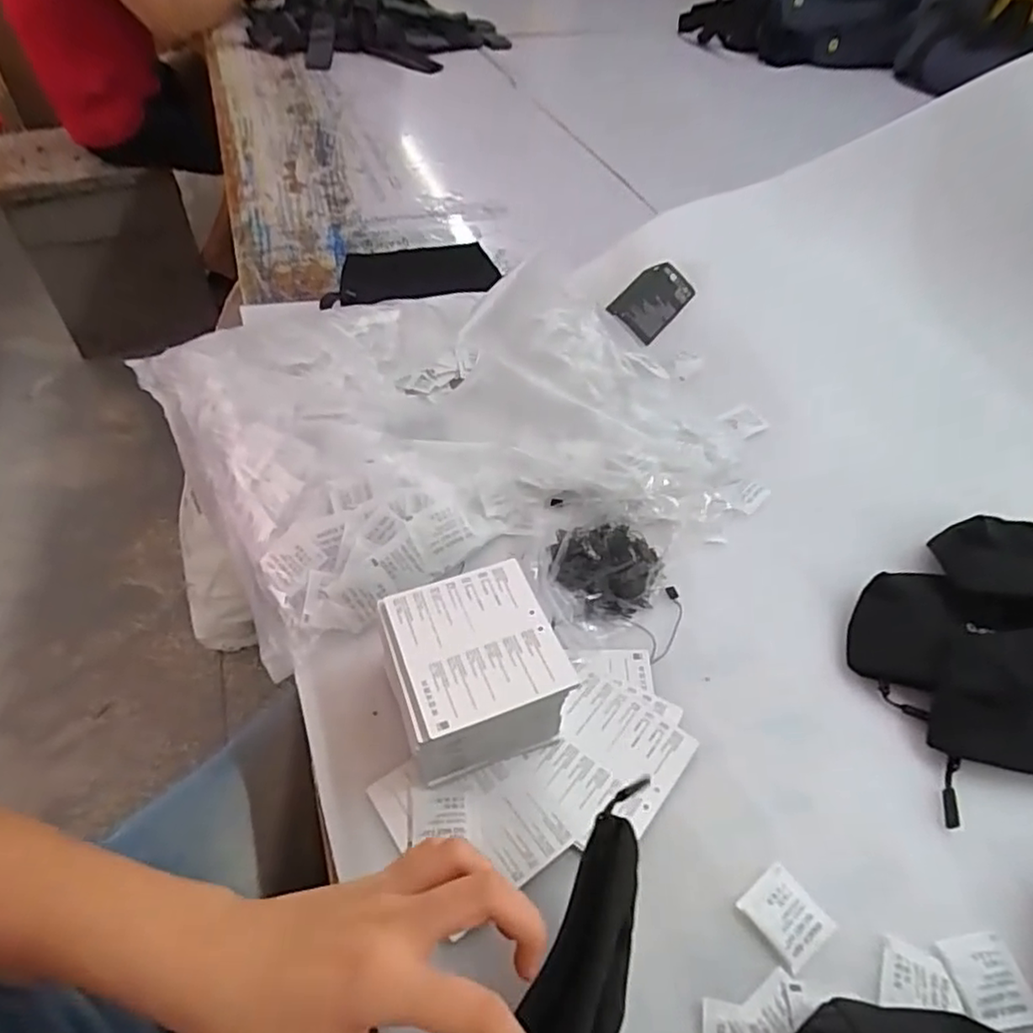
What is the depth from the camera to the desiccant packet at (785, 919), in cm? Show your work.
Edges: (755, 881), (818, 951)
Physical size across the view ≈ 5.3 cm
Size in pixels = √((818 − 755)² + (951 − 881)²) = 94 px
Focal length ≈ 650 px
Depth = focal length × physical size / size in pixels = 650 × 5.3 / 94 = 36.6 cm
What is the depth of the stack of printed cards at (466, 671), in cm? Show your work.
Edges: (452, 576), (508, 758)
Physical size across the view ≈ 12.2 cm
Size in pixels = √((508 − 452)² + (758 − 576)²) = 190 px
Depth = focal length × physical size / size in pixels = 650 × 12.2 / 190 = 41.7 cm
